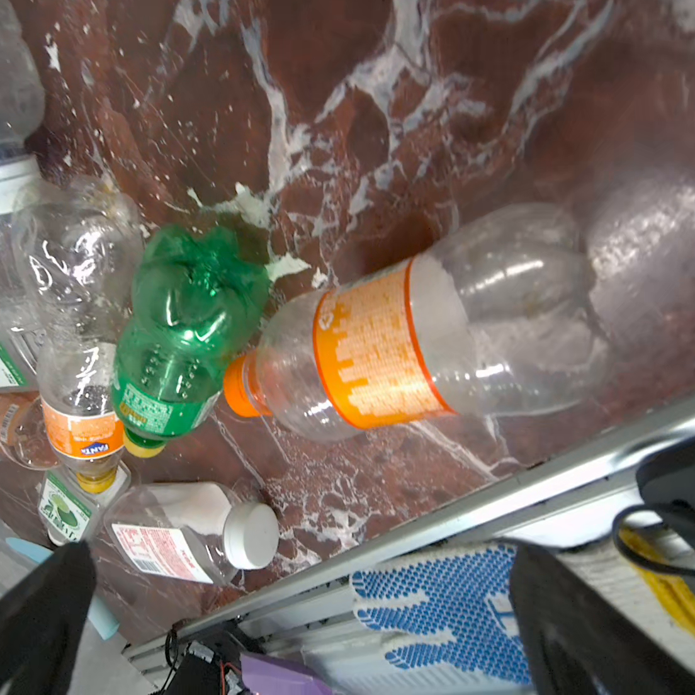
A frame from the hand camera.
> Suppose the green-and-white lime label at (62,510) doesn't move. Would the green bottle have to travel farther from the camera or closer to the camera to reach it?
farther
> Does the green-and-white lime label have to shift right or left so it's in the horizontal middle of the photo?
right
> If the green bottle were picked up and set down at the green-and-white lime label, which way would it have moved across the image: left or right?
left
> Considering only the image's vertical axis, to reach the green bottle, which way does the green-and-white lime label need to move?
up
